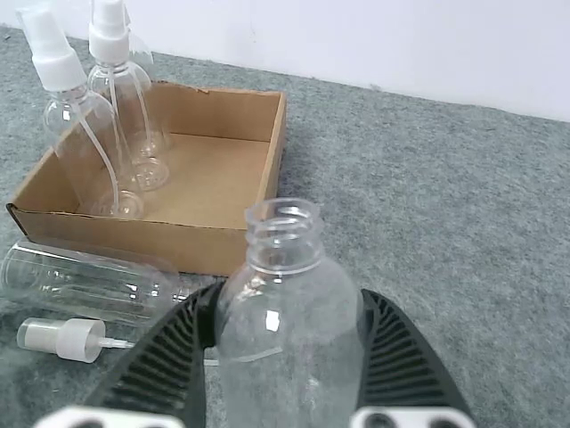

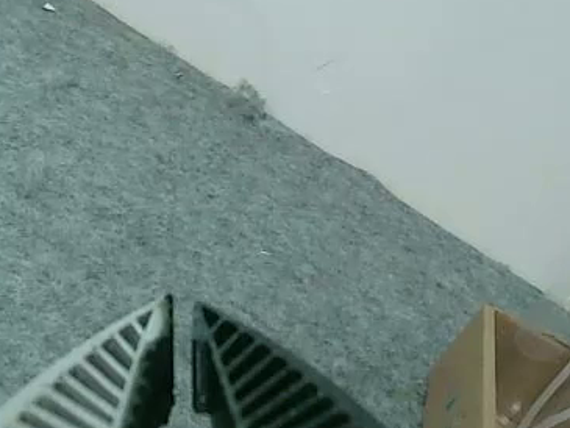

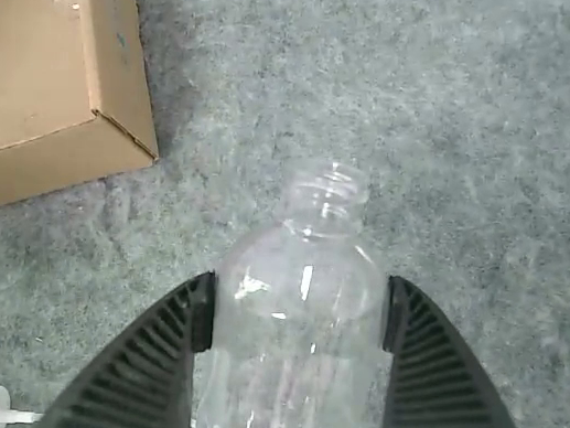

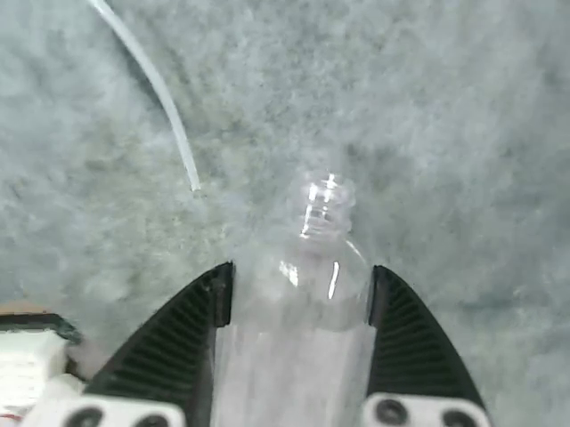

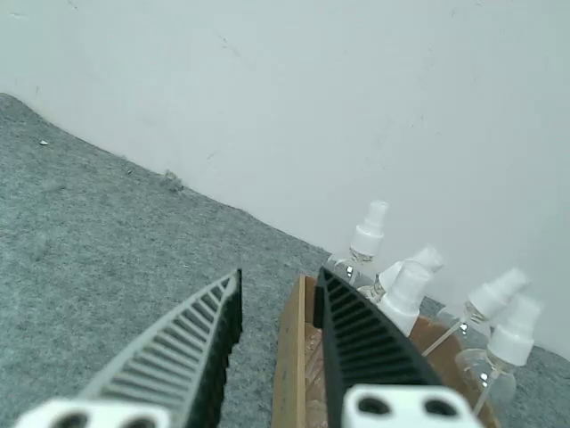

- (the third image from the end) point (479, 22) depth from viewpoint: 25 cm
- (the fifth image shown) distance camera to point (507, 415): 32 cm
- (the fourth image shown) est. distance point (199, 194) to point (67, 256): 7 cm
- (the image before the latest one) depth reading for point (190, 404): 8 cm
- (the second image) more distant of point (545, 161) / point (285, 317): Point (545, 161)
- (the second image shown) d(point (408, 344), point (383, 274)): 6 cm
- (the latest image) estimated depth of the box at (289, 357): 28 cm
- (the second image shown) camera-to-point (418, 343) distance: 42 cm
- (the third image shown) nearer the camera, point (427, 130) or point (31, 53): Point (427, 130)
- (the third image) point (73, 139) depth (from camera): 20 cm
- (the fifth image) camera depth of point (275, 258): 40 cm
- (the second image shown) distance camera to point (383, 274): 45 cm
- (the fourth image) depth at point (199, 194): 15 cm
